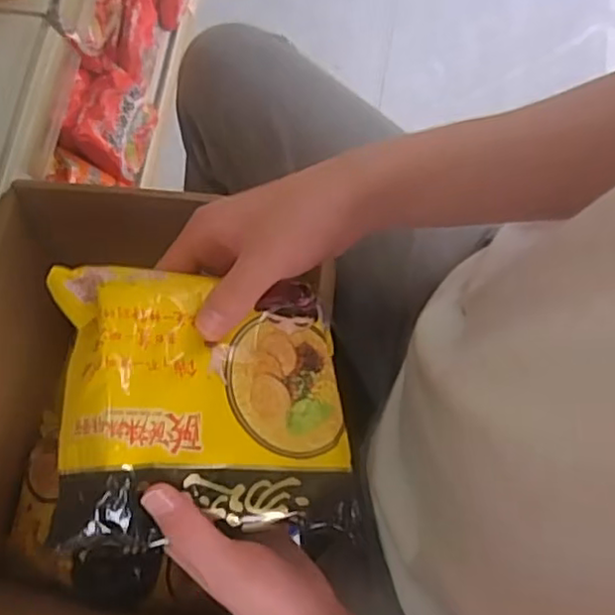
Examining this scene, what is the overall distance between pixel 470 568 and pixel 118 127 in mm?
796

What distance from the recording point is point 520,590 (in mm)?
303

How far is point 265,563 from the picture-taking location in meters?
0.30

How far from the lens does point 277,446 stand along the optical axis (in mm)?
324

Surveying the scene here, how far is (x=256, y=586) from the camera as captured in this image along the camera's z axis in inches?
11.65

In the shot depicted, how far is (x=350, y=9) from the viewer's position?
140.4 cm

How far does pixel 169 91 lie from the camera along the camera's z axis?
3.854ft

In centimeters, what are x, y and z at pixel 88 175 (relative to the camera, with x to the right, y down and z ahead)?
(-32.4, -18.9, 92.9)

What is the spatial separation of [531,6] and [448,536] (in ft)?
4.46

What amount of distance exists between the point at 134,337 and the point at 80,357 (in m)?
0.03

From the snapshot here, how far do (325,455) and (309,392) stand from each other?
3.3cm

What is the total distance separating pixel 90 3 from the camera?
899 millimetres

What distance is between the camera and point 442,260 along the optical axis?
1.702 ft

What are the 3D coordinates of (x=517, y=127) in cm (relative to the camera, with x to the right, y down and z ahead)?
(10.5, -9.3, 38.2)

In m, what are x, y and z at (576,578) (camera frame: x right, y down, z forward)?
(0.101, 0.107, 0.269)

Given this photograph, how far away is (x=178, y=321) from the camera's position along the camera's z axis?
31.6 cm

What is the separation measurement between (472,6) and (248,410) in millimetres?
1351
